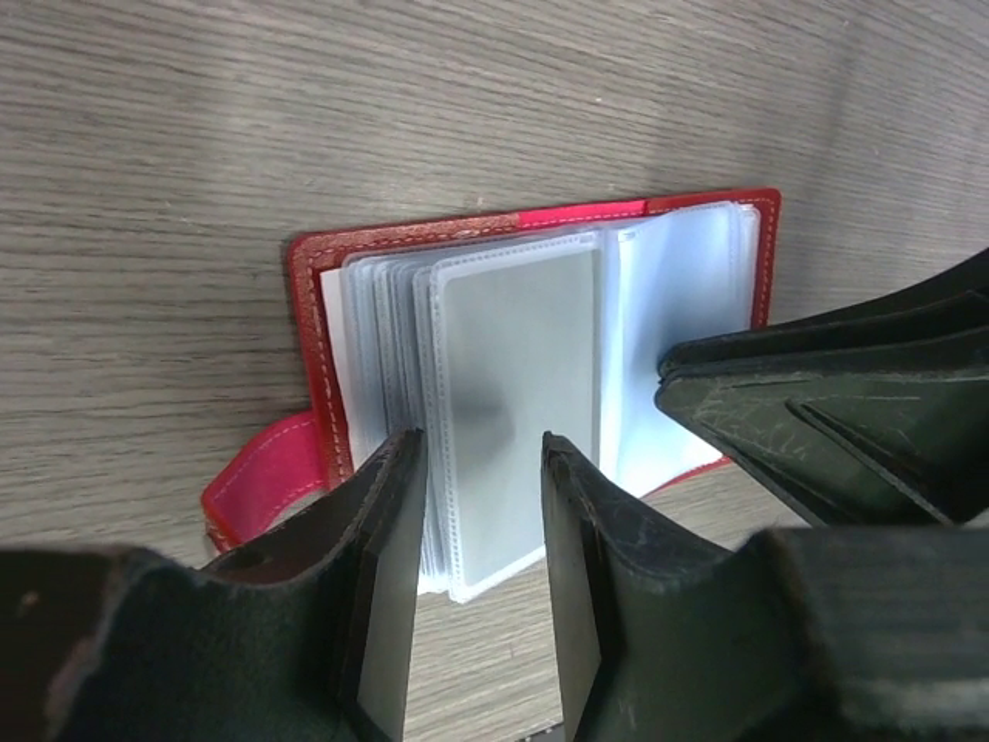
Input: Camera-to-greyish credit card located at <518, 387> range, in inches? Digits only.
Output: 6.2
